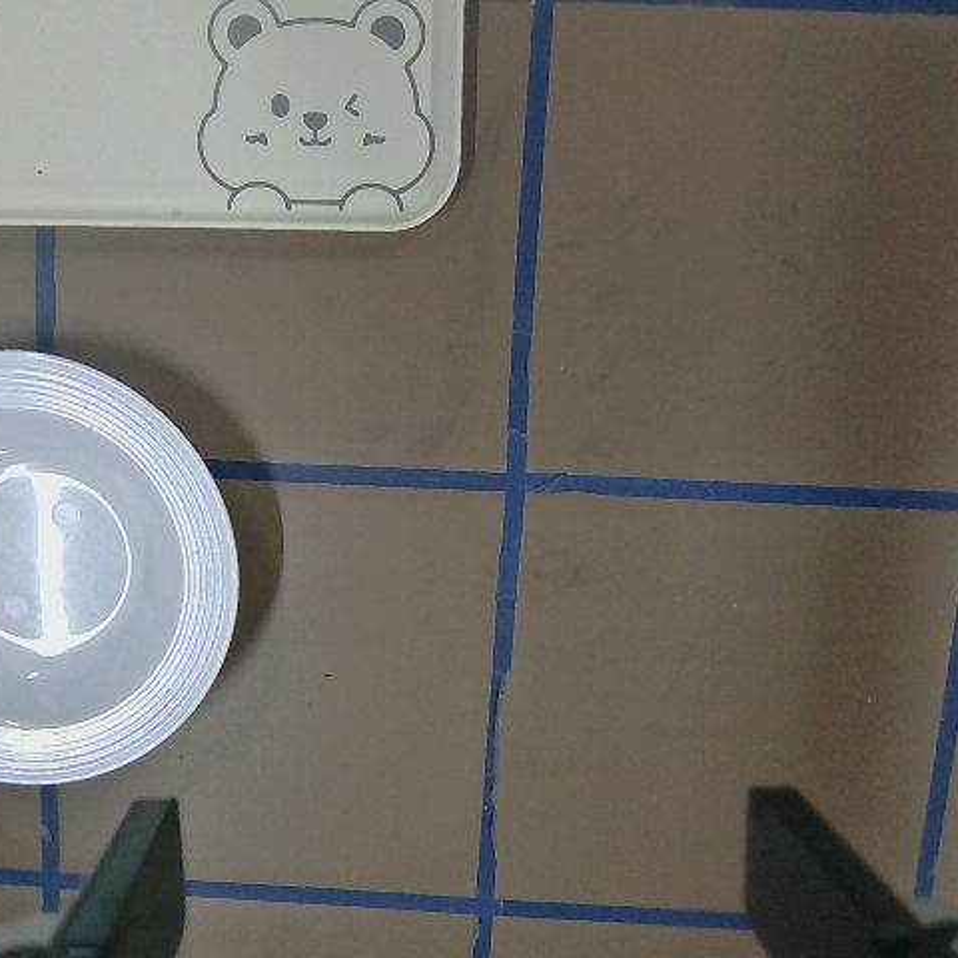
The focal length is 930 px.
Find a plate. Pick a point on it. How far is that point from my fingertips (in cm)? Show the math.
Where the fingertips would meet: pixel (457, 813), depth: about 16.0 cm
Plate: pixel (18, 559), depth: about 49.1 cm
Forward = object depth - fingertip depth = 49.1 - 16.0 = 33.1 cm
Right of the fingertips: about -20.8 cm
Down from the fingertips: about -1.5 cm
Distance = sqrt(forward^2 + right^2 + down^2) = sqrt(33.1^2 + (-20.8)^2 + (-1.5)^2) = 39.1 cm
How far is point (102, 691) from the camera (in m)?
0.489
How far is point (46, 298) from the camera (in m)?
0.476
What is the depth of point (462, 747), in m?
0.504
